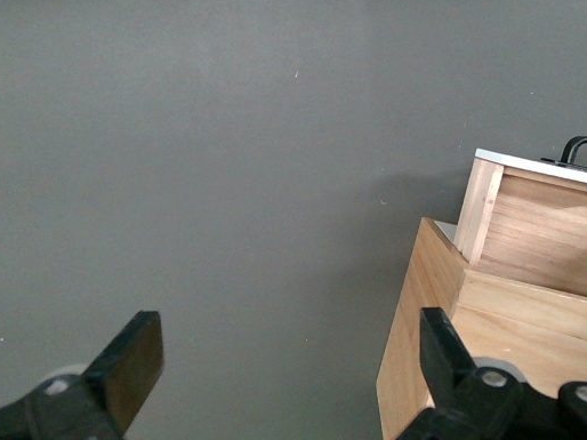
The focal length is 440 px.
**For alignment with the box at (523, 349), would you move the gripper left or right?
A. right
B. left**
A

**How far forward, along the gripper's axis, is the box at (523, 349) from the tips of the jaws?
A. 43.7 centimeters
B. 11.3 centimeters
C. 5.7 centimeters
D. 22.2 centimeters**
D

